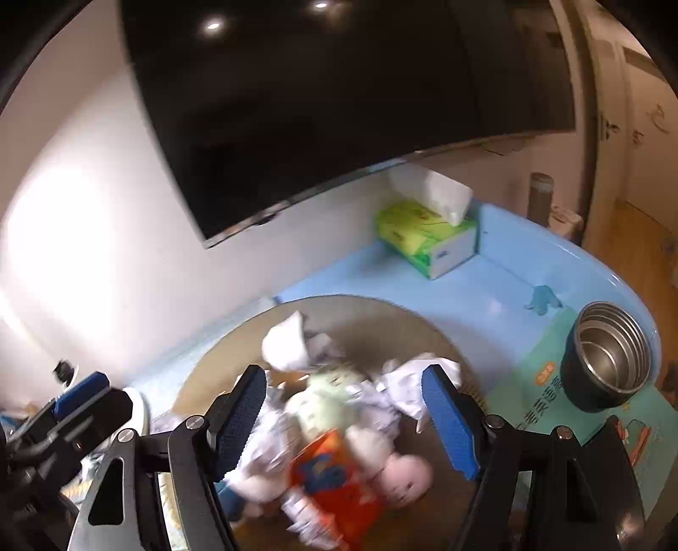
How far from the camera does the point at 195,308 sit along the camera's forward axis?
34.2 centimetres

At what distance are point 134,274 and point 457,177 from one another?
0.554m

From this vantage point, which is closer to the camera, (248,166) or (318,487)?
(318,487)

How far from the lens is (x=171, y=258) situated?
289 millimetres

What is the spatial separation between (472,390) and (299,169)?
22.6cm

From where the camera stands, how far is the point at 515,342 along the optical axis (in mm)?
241

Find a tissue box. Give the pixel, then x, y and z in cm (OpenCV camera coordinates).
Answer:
[428, 237], at (11.2, -8.0, 31.9)

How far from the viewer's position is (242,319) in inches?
14.52

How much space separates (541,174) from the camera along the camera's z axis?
465 mm

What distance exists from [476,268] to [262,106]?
33.0 centimetres

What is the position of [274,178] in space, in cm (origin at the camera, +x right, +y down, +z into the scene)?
(-5.9, -10.7, 20.7)

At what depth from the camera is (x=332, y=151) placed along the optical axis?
0.215 meters

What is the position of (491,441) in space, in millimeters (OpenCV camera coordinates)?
(45, 42, 61)

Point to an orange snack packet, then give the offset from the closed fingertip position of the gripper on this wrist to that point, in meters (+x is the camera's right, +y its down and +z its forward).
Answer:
[334,479], offset (-0.005, 0.069, -0.001)

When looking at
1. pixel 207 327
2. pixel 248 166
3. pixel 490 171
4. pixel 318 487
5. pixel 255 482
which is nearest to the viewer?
pixel 318 487

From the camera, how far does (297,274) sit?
1.306 ft

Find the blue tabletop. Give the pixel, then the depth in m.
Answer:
(487, 296), 0.298 m

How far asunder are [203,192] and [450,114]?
0.952 ft

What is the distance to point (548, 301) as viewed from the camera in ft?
0.838

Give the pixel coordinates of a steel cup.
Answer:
(610,360)

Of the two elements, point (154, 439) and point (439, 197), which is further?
point (439, 197)
